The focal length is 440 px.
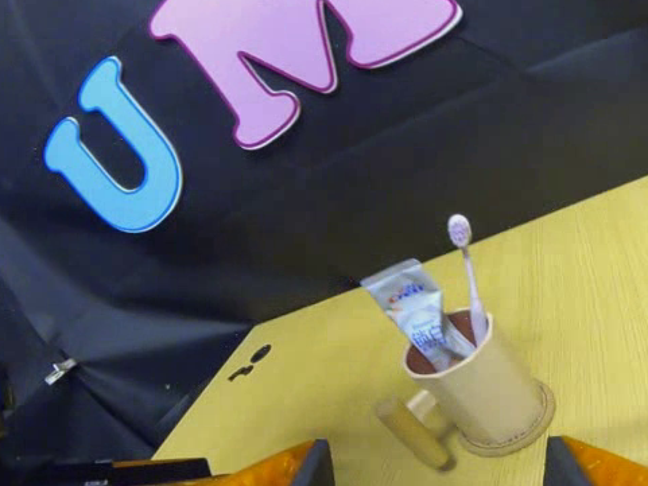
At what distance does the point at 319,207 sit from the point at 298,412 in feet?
1.097

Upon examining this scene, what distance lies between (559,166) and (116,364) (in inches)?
44.28

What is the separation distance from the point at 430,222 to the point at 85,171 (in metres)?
0.648

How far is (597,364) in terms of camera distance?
28.5 centimetres

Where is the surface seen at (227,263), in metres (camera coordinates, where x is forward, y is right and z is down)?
(0.785, -0.180, 0.040)

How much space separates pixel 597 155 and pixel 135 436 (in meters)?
1.347

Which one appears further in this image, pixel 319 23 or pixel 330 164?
pixel 330 164

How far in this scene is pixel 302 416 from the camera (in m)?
0.507

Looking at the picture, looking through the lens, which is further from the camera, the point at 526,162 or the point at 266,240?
the point at 266,240

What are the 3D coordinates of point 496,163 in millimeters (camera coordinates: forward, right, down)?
(529, 223, -122)

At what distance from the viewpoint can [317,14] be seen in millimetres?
472

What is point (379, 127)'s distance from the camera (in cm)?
54.5

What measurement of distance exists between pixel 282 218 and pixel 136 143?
11.57 inches

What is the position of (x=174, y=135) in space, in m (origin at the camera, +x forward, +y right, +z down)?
(0.638, -0.242, -0.189)

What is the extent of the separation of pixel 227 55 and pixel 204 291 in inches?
20.36

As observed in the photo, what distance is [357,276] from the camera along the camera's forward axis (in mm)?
731

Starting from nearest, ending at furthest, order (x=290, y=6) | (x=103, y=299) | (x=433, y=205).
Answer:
1. (x=290, y=6)
2. (x=433, y=205)
3. (x=103, y=299)

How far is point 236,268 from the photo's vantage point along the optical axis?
0.790m

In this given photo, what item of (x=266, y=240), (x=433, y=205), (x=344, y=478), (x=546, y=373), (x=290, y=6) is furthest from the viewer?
(x=266, y=240)

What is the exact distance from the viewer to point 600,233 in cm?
43.6

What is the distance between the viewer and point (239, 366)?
0.805 metres

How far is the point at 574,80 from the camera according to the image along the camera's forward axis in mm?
423
